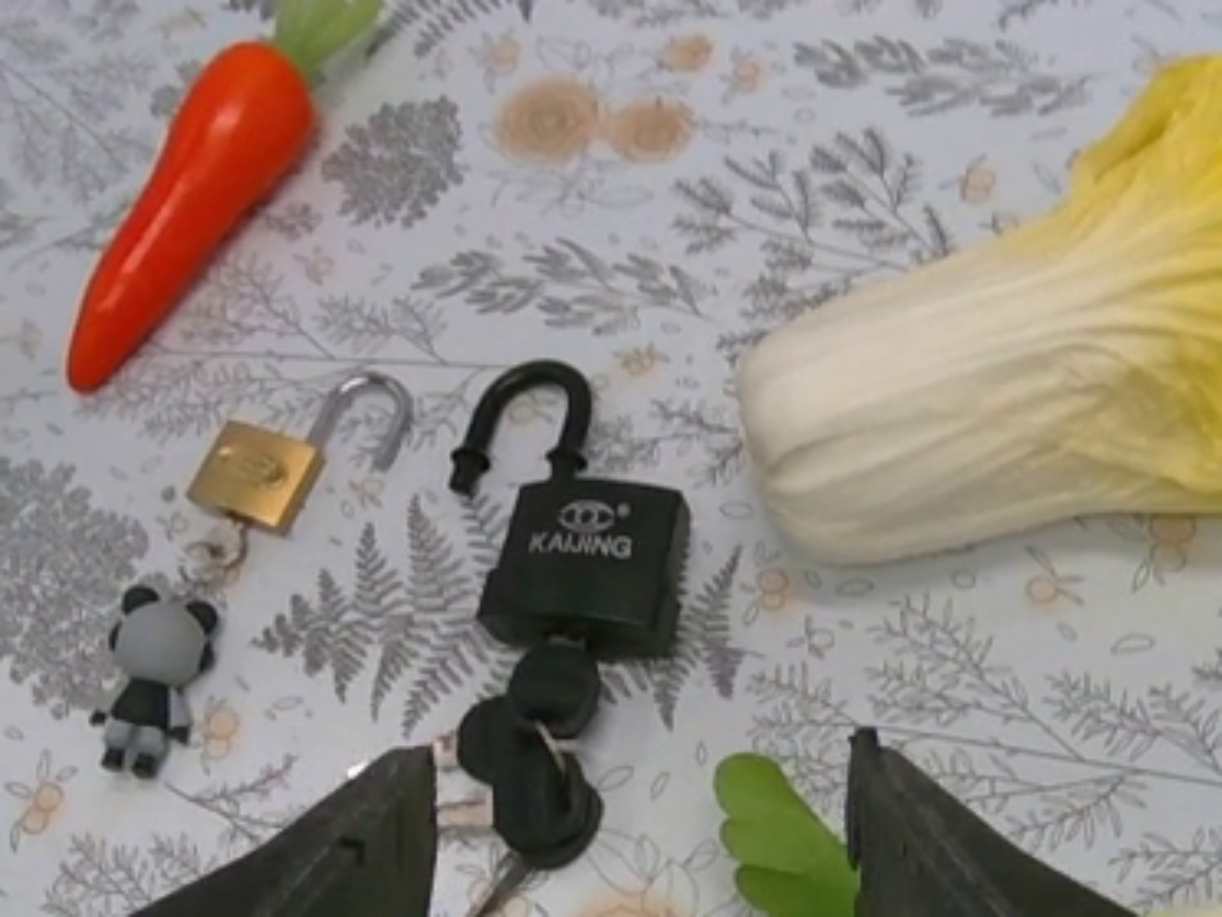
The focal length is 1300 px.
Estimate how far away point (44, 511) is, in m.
0.452
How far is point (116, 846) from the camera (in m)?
0.396
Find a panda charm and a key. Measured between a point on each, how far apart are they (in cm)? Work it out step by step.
Panda charm: at (165, 635), depth ≈ 40.3 cm
Key: at (543, 810), depth ≈ 36.0 cm
Difference across the image ≈ 13.1 cm
Depth difference = 40.3 - 36.0 = 4.3 cm
Straight-line distance = sqrt(difference across the image^2 + depth difference^2) = sqrt(13.1^2 + 4.3^2) = 13.8 cm
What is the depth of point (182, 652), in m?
0.406
